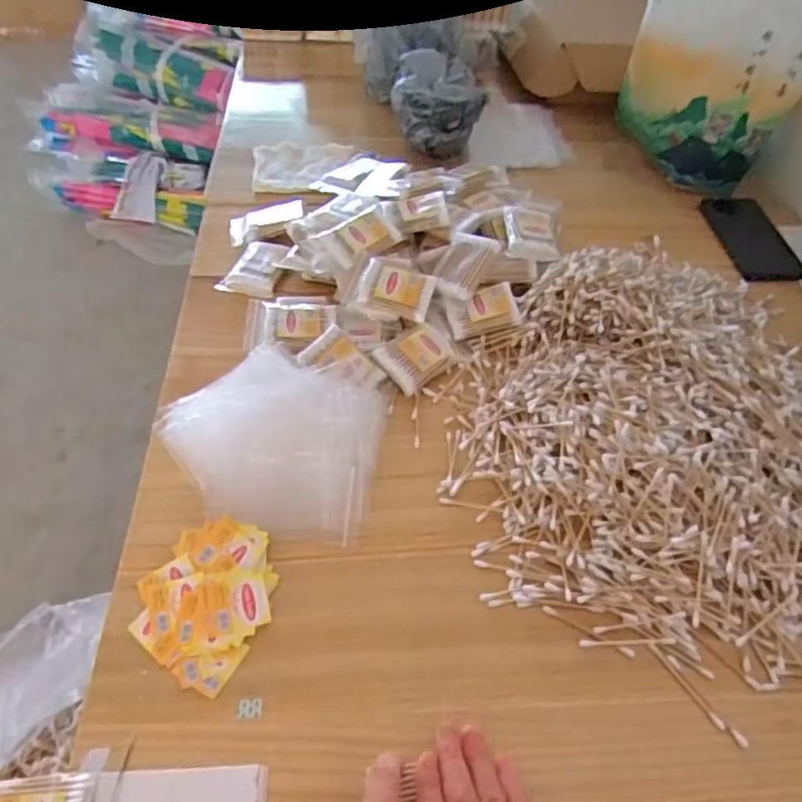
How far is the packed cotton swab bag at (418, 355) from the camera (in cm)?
64.4
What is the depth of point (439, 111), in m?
0.854
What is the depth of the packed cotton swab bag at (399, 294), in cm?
66.6
